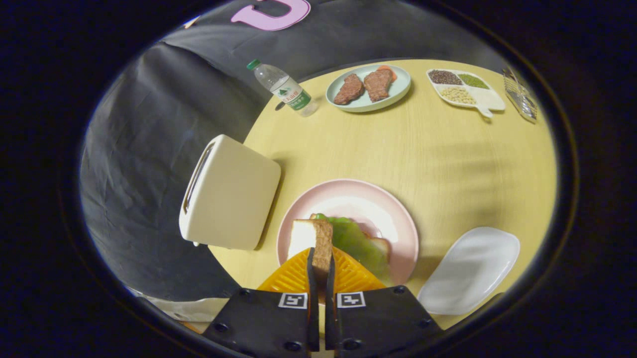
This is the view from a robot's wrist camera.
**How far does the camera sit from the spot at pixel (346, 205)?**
Roughly 8.9 inches.

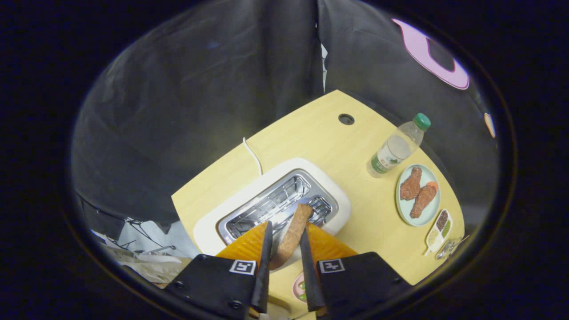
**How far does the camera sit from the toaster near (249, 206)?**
Roughly 6.9 inches.

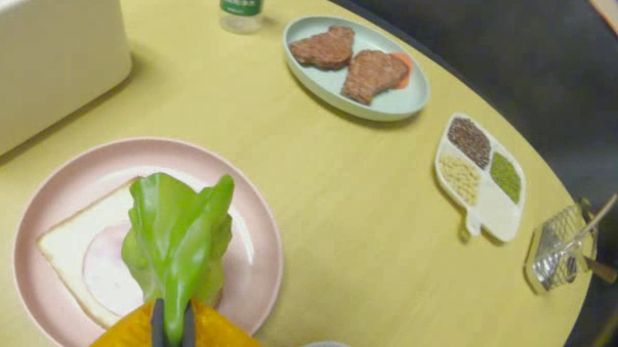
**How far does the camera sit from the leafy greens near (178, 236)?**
Roughly 5.2 inches.

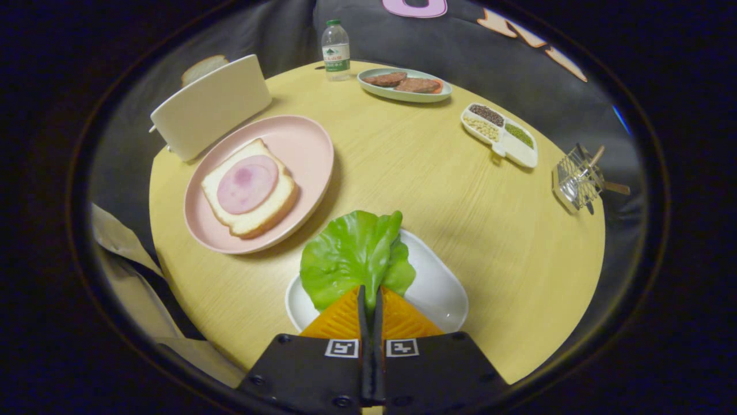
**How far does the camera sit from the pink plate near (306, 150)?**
Roughly 8.2 inches.

